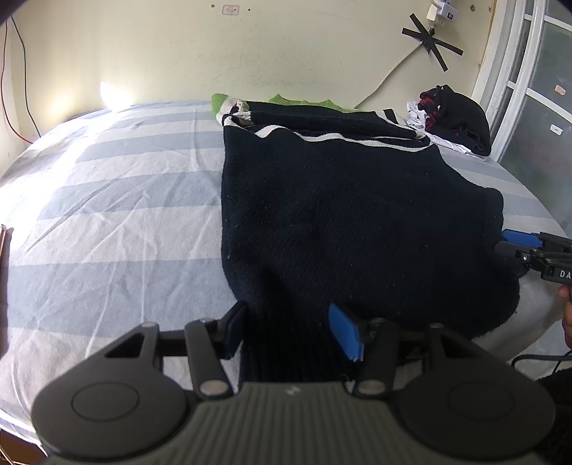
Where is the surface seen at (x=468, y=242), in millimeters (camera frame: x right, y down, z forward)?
(174, -4, 221)

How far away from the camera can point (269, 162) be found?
0.270 metres

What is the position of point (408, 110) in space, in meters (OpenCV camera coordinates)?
(0.315, -0.366, 0.601)

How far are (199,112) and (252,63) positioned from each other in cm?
18.6

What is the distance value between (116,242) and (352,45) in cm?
63.0

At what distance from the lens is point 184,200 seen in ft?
0.741

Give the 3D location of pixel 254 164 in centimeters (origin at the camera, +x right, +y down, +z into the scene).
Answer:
(-3.9, -8.6, 26.8)

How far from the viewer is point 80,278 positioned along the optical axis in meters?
0.152

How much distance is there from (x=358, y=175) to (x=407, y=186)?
63 mm

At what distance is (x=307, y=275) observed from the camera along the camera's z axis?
0.570ft

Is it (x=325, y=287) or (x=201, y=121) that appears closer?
(x=325, y=287)

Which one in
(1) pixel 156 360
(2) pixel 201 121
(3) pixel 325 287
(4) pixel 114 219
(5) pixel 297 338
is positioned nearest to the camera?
(1) pixel 156 360

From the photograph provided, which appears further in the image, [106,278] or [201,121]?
[201,121]

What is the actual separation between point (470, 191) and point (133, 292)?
385 millimetres

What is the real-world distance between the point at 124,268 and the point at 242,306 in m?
0.099

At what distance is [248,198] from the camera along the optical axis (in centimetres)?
22.2

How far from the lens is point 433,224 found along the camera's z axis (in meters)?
0.237

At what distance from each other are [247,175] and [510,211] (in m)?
0.418

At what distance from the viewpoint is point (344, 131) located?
1.243 ft

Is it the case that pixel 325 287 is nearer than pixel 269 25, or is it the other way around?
pixel 325 287

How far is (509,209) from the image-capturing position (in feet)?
1.114

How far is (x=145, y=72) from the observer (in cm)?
42.3

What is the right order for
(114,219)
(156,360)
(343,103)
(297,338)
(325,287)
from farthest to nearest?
(343,103), (114,219), (325,287), (297,338), (156,360)
